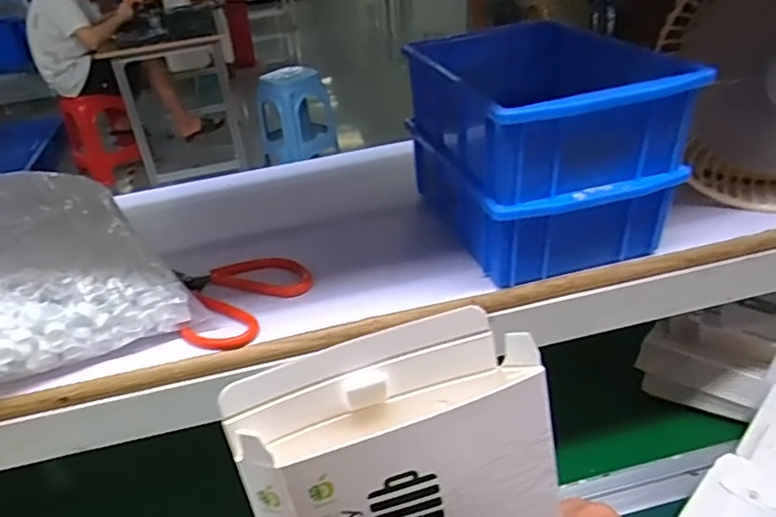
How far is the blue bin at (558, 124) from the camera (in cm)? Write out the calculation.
Edges: (417, 128), (715, 73)
True size ≈ 21.0 cm
Apparent size = √((715 − 417)² + (128 − 73)²) = 303 px
Focal length ≈ 590 px
Depth = focal length × true size ÷ apparent size = 590 × 21.0 ÷ 303 = 40.9 cm
